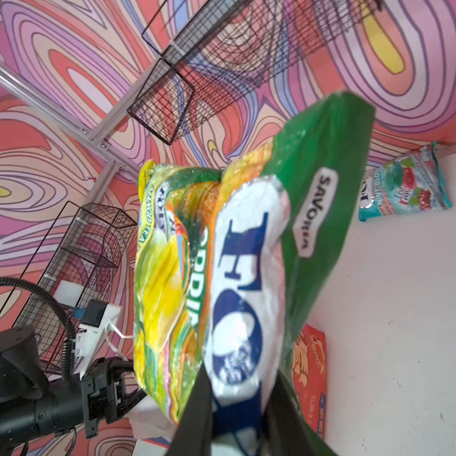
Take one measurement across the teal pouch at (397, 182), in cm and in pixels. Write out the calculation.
True size ≈ 10.1 cm
Edge pixels: (391, 160), (406, 214)
Size in the image = √((406 − 391)² + (214 − 160)²) = 56 px
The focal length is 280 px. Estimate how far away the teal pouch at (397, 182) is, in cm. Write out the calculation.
Depth = focal length × true size ÷ size in the image = 280 × 10.1 ÷ 56 = 50.5 cm
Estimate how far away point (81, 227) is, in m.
0.77
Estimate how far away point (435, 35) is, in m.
0.42
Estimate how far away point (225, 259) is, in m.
0.07
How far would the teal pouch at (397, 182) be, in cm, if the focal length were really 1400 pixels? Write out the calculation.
Depth = focal length × true size ÷ size in the image = 1400 × 10.1 ÷ 56 = 252.5 cm
